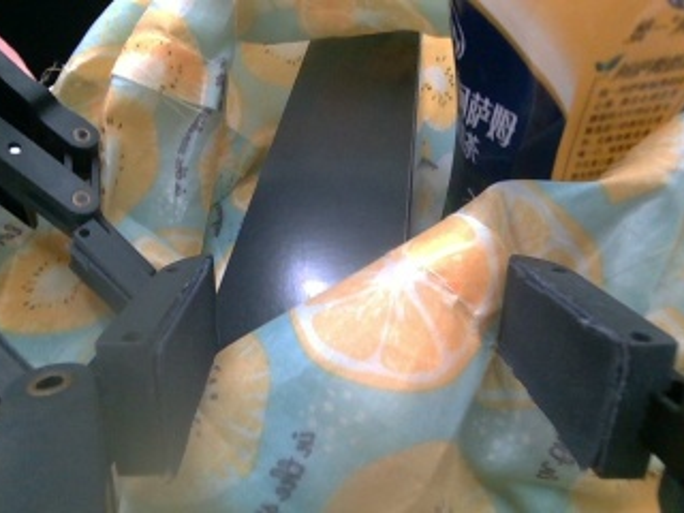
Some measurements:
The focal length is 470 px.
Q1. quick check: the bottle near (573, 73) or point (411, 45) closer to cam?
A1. the bottle near (573, 73)

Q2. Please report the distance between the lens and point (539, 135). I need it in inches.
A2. 4.0 in

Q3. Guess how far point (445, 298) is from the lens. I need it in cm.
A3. 10.1 cm

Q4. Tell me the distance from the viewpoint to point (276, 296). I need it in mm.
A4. 118 mm

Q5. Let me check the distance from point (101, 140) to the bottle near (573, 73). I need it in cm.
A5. 13.6 cm

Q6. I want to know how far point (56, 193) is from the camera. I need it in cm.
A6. 12.8 cm

